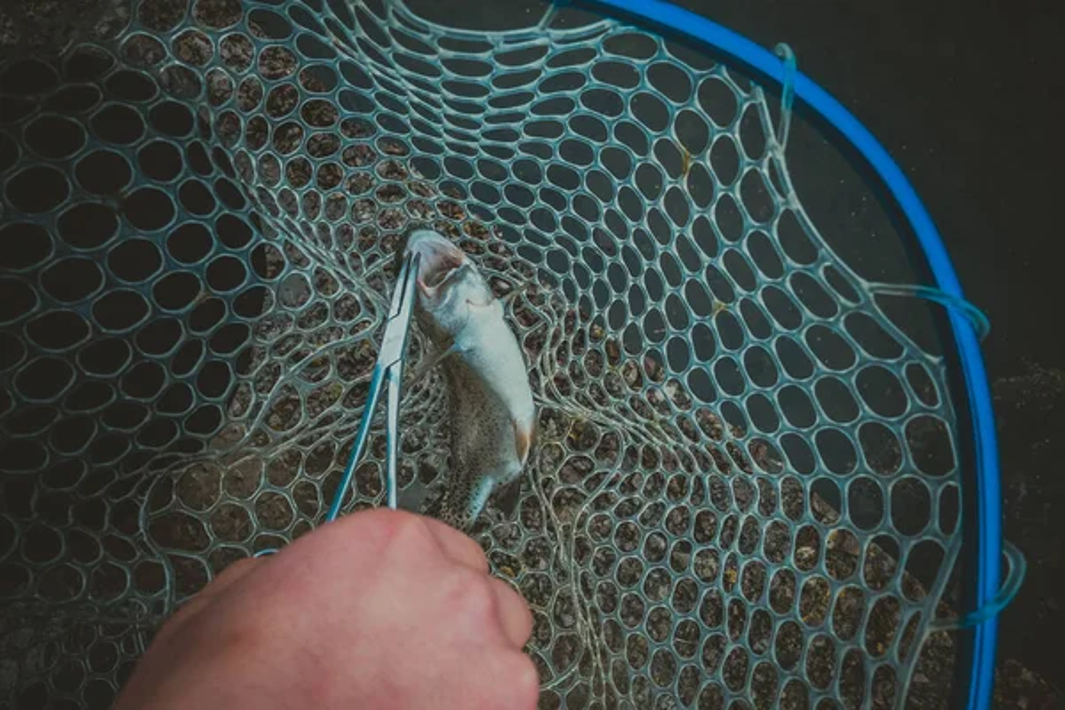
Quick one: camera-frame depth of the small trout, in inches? Roughly 17.3 inches.
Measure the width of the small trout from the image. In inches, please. 1.3 inches, roughly.
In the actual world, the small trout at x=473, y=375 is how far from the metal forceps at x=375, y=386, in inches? ~2.8 inches
